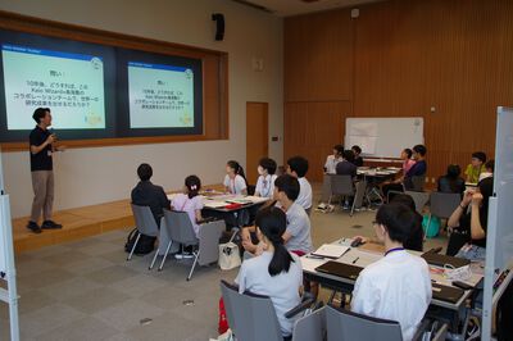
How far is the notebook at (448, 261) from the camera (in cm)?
318.4
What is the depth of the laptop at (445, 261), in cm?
318.4
